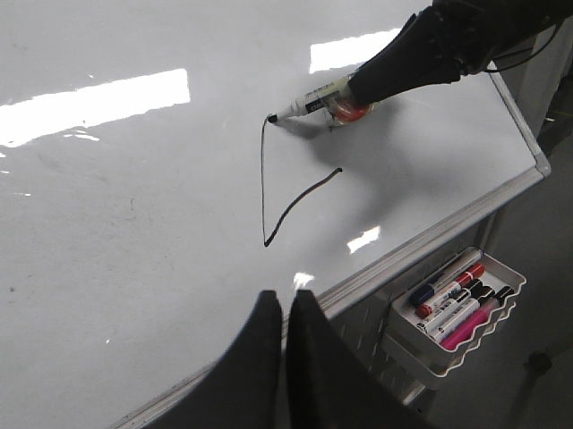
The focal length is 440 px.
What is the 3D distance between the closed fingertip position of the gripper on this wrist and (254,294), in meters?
0.177

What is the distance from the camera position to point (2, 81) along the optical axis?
241 millimetres

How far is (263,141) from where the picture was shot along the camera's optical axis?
0.327 m

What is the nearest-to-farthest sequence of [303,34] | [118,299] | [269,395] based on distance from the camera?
[269,395] < [118,299] < [303,34]

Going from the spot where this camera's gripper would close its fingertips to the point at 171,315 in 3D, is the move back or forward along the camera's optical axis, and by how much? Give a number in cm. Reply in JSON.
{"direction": "forward", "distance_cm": 14.0}

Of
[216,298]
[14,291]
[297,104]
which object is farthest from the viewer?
[297,104]

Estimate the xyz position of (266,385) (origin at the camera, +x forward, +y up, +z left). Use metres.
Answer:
(0.071, -0.030, 0.003)

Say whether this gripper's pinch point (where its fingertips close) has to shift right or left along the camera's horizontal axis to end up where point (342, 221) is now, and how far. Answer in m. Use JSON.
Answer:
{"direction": "right", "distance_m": 0.045}

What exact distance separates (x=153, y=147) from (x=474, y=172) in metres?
0.348

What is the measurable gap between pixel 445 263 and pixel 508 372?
3.057 feet

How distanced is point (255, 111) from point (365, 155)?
113 mm

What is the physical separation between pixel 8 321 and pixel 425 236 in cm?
32.0

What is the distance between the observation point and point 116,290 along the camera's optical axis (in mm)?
245

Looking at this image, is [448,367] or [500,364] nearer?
[448,367]

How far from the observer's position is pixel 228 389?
70mm

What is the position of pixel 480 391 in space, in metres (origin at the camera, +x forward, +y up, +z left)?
(1.234, -0.541, -0.535)

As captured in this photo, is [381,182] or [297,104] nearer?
[297,104]

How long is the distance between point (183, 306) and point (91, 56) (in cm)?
16.1

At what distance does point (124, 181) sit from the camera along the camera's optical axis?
0.263 metres

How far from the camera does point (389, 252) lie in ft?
1.219

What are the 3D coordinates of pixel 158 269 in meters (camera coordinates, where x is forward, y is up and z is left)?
(0.260, -0.043, 0.076)

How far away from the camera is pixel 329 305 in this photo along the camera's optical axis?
0.316m

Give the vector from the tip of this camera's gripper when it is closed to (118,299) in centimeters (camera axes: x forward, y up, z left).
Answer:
(12.7, -2.4, 9.2)

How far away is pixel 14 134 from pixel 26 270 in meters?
0.073

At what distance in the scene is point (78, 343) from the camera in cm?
22.8

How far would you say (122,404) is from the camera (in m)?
0.229
